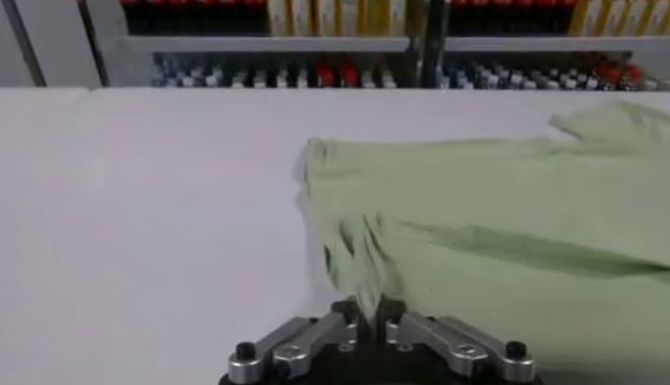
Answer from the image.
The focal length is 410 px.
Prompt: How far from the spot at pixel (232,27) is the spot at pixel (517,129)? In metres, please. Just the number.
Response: 1.012

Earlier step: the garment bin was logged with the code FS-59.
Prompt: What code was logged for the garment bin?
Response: The garment bin was logged with the code FS-59.

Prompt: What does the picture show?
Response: It shows a wrist-camera view of a gripper grasping light green fabric on a white surface, with shelves of bottles behind.

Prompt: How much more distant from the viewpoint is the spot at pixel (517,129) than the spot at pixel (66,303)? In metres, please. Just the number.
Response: 0.230

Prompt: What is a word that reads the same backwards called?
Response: It is called a palindrome.

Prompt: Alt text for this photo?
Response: A robot gripper pinches the edge of a pale green cloth on a white table.

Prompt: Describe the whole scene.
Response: A two-fingered gripper at the bottom holds a bunched edge of pale green fabric, which is spread over the right side of a white table. Behind the table are shelves filled with rows of bottles, some dark and some yellow.

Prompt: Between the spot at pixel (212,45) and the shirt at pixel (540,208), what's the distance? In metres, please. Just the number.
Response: 1.129

